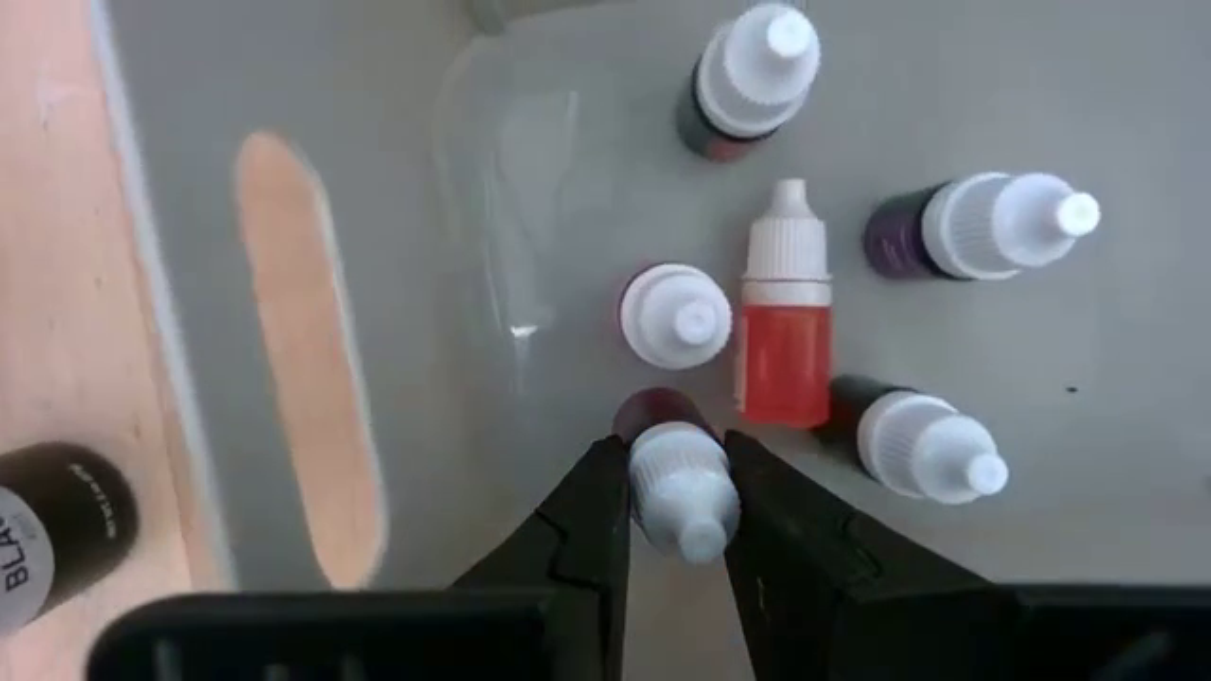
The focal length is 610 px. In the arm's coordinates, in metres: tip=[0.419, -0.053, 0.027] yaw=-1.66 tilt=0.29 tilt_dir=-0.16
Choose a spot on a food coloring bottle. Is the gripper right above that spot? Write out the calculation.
Food coloring bottle: pixel (676, 471)
Where the gripper would land: (667, 453)
Offset right in the image ≈ -0.001 m
Offset up in the image ≈ 0.002 m
Image right, in the arm's axes = (cos(yaw), sin(yaw)) = (cos(-1.66), sin(-1.66)) = (-0.089, -0.996)
Image up, in the arm's axes = (-sin(yaw), cos(yaw)) = (0.996, -0.089)
Move = offset right · image right + offset up · image up = -0.001 · (-0.089, -0.996) + 0.002 · (0.996, -0.089) = (0.002, 0.001) m
Goal = tip + move = (0.419, -0.053) + (0.002, 0.001) = (0.421, -0.052) m
Length of the move = √(0.002² + 0.001²) = 0.002 m
Lined up (within 0.02 m)? 0.002 < 0.02, so yes
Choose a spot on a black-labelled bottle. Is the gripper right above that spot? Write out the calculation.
Black-labelled bottle: pixel (46, 534)
Where the gripper would land: (667, 453)
Offset right in the image ≈ -0.118 m
Offset up in the image ≈ -0.017 m
Image right, in the arm's axes = (cos(yaw), sin(yaw)) = (cos(-1.66), sin(-1.66)) = (-0.089, -0.996)
Image up, in the arm's axes = (-sin(yaw), cos(yaw)) = (0.996, -0.089)
Move = offset right · image right + offset up · image up = -0.118 · (-0.089, -0.996) + (-0.017) · (0.996, -0.089) = (-0.006, 0.119) m
Goal = tip + move = (0.419, -0.053) + (-0.006, 0.119) = (0.413, 0.066) m
Length of the move = √((-0.006)² + 0.119²) = 0.119 m
Lined up (within 0.02 m)? 0.119 ≥ 0.02, so no
